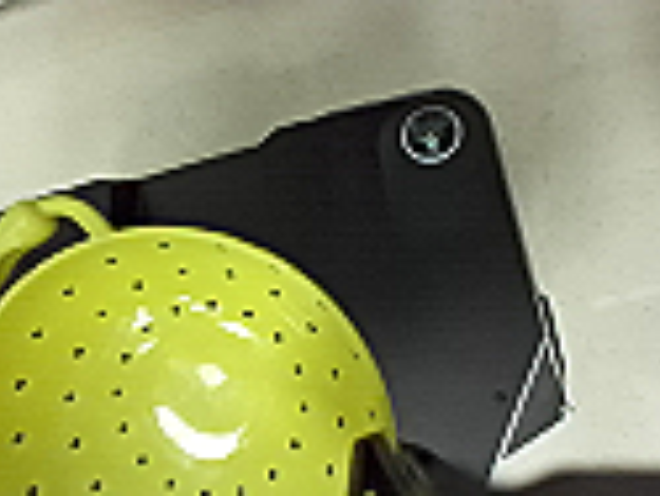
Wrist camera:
**Not the pixel distance, the real one: how far is point (113, 139) from point (514, 340)?
Options: 498 millimetres | 1286 millimetres | 801 millimetres**
801 millimetres

**Not the pixel distance, the real one: how far is point (498, 23) from point (451, 461)?
Options: 650 millimetres | 371 millimetres | 121 millimetres | 212 millimetres**
650 millimetres

**Not the pixel distance, the real one: how far is point (594, 335) from point (440, 292)?
Options: 652 millimetres | 357 millimetres**
357 millimetres

